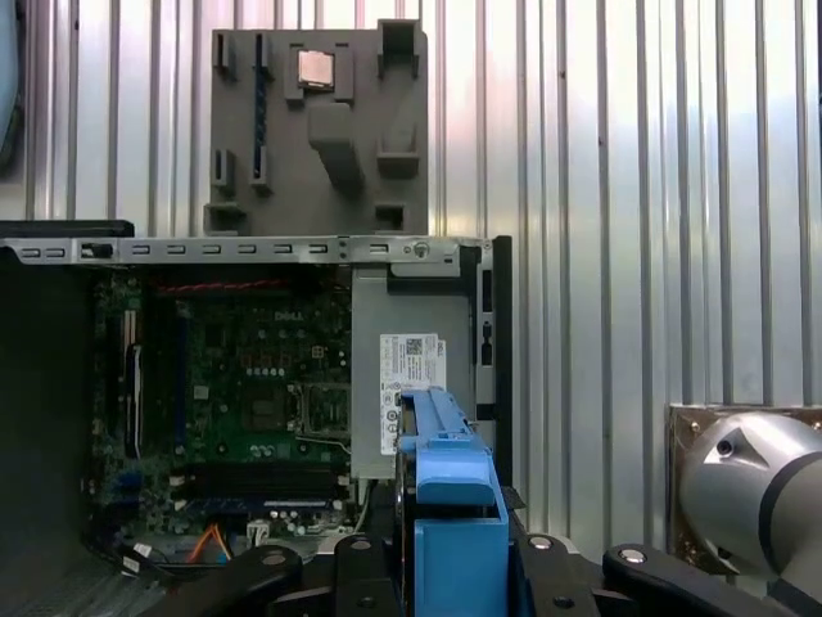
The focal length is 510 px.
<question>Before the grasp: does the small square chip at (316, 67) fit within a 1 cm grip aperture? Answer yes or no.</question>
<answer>No</answer>
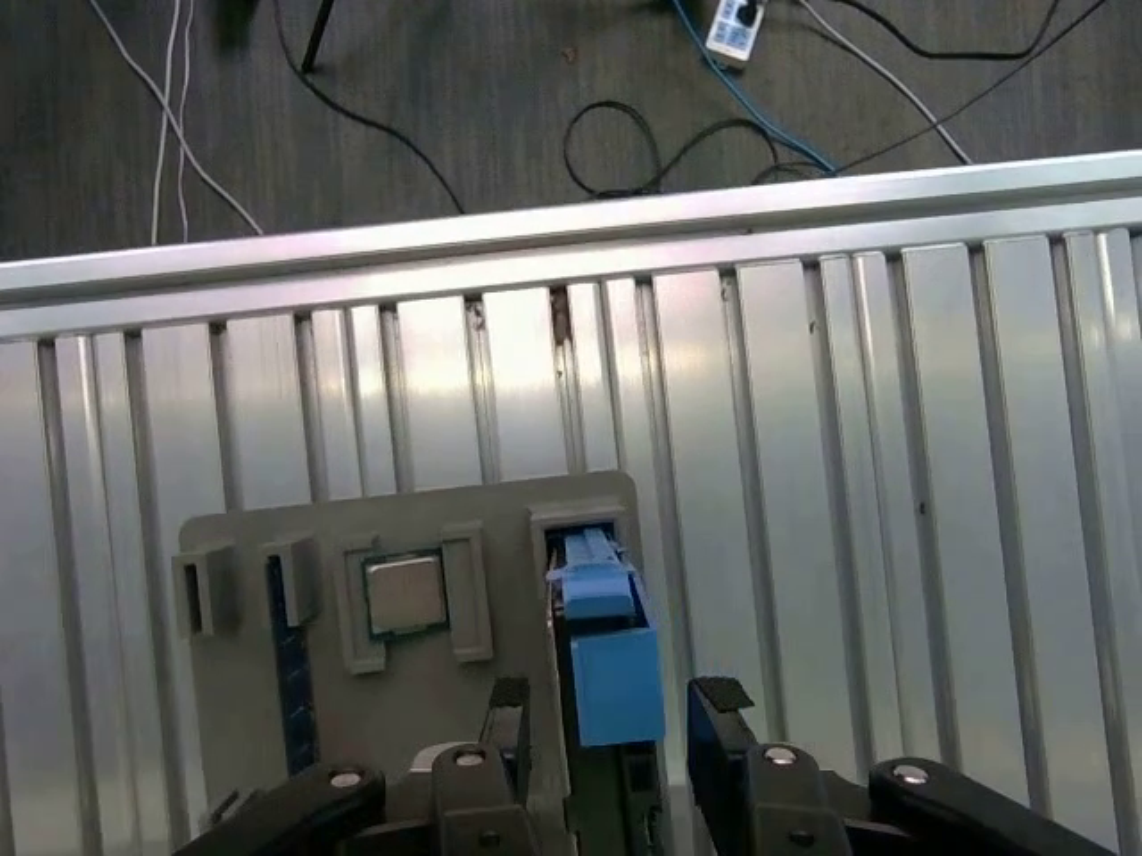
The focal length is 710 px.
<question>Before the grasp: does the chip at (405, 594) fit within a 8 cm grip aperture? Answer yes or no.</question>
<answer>Yes</answer>
